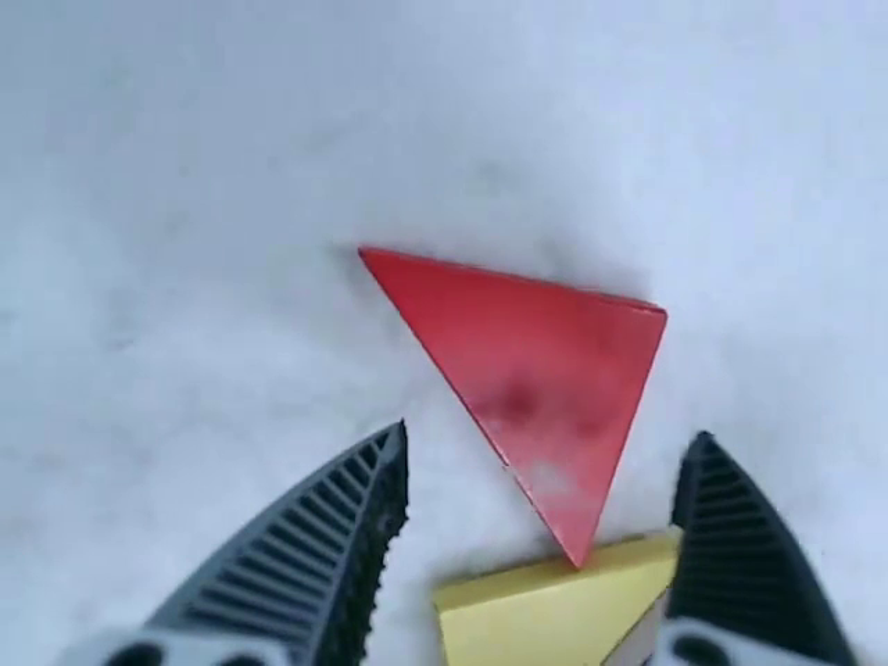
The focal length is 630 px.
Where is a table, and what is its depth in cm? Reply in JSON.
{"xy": [210, 139], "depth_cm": 12.3}
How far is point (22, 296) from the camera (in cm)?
12.6
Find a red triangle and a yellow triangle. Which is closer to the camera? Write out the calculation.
Red triangle: pixel (534, 348), depth ≈ 13.7 cm
Yellow triangle: pixel (557, 611), depth ≈ 15.8 cm
Compare the depths: 13.7 < 15.8
Closer to the camera: red triangle
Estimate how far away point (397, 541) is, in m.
0.155
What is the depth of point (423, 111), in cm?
12.8
